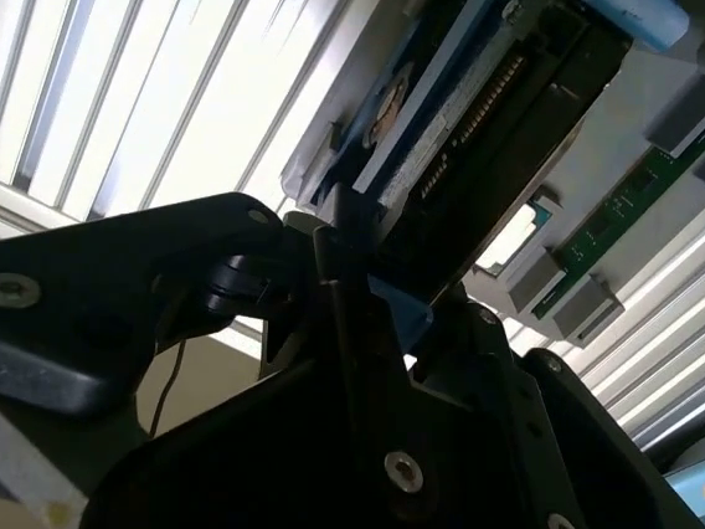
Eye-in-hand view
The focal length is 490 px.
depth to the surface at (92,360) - 7 centimeters
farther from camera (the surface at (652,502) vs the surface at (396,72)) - The surface at (396,72)
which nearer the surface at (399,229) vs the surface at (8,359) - The surface at (8,359)
